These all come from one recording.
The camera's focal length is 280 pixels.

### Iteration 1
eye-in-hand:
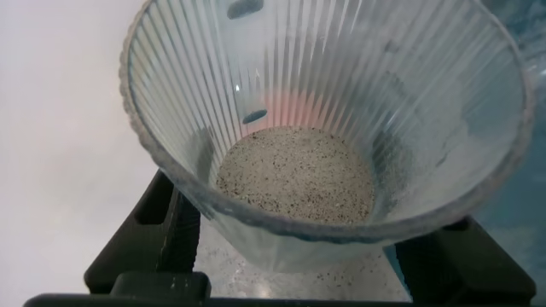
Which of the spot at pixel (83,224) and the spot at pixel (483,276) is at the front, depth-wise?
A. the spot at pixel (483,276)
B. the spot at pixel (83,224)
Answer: A. the spot at pixel (483,276)
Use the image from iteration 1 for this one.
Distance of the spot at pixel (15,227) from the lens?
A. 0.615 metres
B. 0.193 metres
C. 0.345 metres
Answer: C. 0.345 metres
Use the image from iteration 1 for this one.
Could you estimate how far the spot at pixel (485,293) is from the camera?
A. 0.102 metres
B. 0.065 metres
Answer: B. 0.065 metres

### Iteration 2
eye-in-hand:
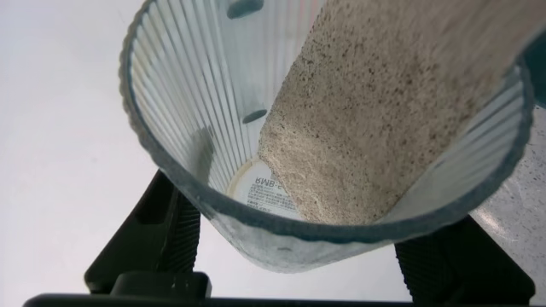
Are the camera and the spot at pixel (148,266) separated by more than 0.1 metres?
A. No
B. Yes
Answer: A. No

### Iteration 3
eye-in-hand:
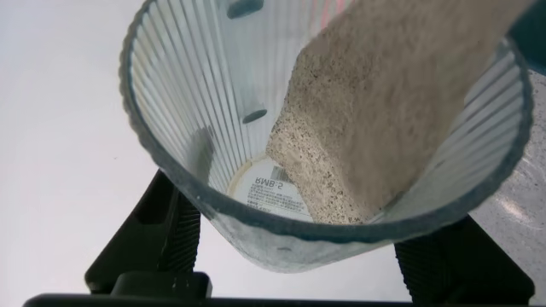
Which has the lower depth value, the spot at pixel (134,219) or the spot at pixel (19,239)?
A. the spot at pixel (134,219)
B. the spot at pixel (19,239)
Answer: A. the spot at pixel (134,219)
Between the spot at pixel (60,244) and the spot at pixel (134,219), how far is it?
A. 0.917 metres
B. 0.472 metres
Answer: B. 0.472 metres
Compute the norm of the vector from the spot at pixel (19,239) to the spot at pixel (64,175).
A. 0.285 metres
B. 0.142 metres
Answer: B. 0.142 metres
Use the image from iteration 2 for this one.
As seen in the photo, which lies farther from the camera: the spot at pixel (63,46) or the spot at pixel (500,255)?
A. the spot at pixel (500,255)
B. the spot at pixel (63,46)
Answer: B. the spot at pixel (63,46)
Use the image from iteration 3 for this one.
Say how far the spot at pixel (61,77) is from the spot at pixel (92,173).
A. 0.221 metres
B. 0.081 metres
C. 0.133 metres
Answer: C. 0.133 metres

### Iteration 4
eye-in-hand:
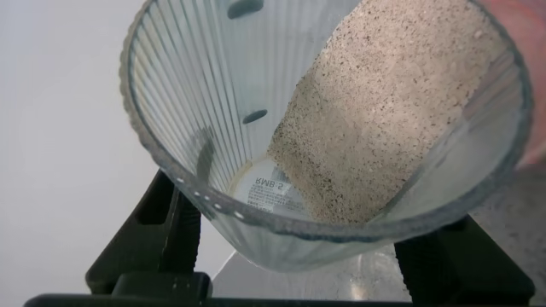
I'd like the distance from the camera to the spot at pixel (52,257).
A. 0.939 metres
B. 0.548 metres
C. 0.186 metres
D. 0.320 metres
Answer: B. 0.548 metres
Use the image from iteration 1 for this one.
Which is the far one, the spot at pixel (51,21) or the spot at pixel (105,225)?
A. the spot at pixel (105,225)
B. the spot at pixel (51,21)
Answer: A. the spot at pixel (105,225)
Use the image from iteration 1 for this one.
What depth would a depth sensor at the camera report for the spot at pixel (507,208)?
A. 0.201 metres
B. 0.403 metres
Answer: A. 0.201 metres
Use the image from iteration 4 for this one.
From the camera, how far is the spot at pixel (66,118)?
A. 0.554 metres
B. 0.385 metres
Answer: B. 0.385 metres
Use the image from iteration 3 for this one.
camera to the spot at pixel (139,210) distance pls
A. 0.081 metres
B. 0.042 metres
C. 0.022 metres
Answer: A. 0.081 metres
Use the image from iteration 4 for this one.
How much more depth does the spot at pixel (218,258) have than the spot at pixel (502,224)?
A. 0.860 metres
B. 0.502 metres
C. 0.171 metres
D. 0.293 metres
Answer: B. 0.502 metres
